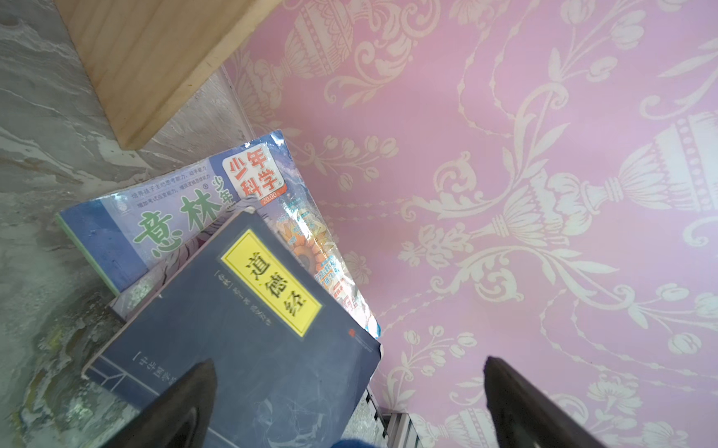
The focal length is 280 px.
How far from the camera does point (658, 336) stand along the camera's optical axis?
0.301 metres

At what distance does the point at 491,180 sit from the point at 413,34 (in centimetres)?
17.4

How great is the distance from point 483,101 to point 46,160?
37.2 cm

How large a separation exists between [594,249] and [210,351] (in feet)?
1.212

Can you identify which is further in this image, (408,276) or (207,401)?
(408,276)

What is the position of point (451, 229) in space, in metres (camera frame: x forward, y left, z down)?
(0.351, -0.114, 0.006)

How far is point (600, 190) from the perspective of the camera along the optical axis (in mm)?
282

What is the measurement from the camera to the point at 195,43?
16.0 cm

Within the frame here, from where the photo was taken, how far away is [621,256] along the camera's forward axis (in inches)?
11.49

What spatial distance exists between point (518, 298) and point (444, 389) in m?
0.181

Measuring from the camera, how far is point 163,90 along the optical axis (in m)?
0.181

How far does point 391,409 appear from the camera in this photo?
18.80 inches

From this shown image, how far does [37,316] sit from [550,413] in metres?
0.254

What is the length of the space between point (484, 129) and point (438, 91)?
0.209 ft

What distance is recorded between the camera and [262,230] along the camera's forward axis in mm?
240

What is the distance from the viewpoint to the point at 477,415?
41.8cm

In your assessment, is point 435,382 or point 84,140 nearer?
point 84,140

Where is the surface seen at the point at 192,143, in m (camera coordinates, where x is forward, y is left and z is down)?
(0.276, 0.170, -0.077)

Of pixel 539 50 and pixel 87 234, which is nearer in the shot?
pixel 87 234

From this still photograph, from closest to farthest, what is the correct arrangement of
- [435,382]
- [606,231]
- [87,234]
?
[87,234]
[606,231]
[435,382]

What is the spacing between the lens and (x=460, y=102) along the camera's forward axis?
305mm

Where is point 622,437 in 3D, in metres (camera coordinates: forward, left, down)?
(0.347, -0.312, 0.237)

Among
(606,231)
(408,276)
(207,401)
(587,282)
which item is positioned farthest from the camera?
(408,276)
